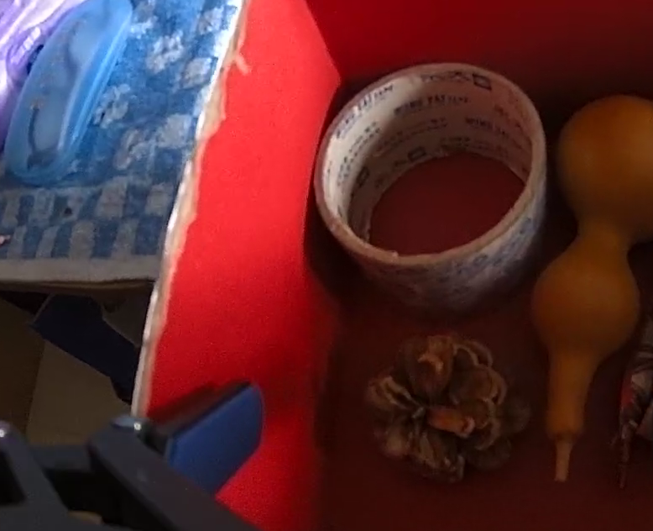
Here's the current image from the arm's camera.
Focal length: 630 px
The estimated distance from the spot at pixel column 16, row 126 to the red box at column 243, row 215 is 276 millimeters.
In this image, the depth of the pine cone at column 445, row 407 is roughly 196 millimeters.
The 3D distance between the spot at pixel column 235, row 395 and the pine cone at column 445, row 407 comes to 84 millimeters.
The distance between the lens and the red box at column 243, row 215 is 174 millimeters.
Judging by eye, the spot at pixel column 514, row 294 is 225 millimeters from the camera.
Of the spot at pixel column 555, row 283 and the spot at pixel column 72, row 368, the camera is farther from the spot at pixel column 72, row 368.
Between the spot at pixel column 235, row 395 and the spot at pixel column 362, row 340, the object deeper in the scene is the spot at pixel column 362, row 340.
